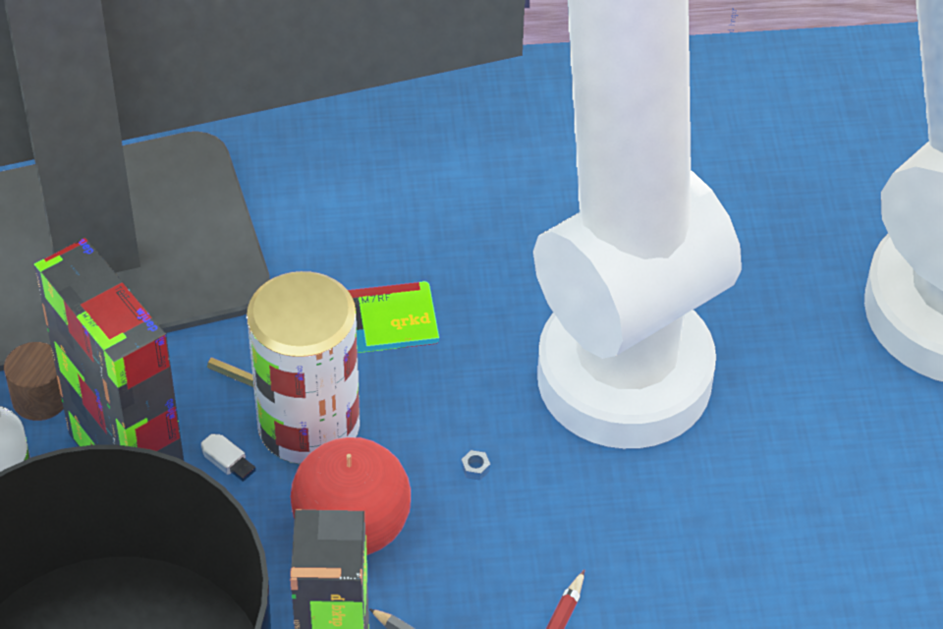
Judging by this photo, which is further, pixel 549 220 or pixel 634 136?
pixel 549 220

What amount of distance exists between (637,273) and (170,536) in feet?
1.068

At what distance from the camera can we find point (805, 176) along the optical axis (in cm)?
168.0

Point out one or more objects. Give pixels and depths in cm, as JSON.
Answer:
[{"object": "box", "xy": [107, 355], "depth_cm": 135.5}, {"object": "USB stick", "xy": [227, 457], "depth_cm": 150.9}]

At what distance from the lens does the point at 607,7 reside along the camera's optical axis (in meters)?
1.291

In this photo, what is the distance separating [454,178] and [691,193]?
27.3 cm

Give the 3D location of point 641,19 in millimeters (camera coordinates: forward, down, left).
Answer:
(1295, -162, -93)

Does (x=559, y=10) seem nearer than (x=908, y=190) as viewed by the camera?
No

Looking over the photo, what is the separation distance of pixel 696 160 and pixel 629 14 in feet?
1.333

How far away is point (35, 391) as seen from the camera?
4.960ft

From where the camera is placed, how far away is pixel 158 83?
151.6 centimetres

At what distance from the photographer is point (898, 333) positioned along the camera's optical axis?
5.106ft

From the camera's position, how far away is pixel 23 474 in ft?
4.528

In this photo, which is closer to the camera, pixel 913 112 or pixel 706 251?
pixel 706 251

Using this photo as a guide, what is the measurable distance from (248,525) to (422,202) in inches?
14.88

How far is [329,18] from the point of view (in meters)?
1.518

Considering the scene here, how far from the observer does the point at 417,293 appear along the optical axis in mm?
1607

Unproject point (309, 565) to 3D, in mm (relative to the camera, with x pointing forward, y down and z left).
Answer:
(1256, 133, 86)
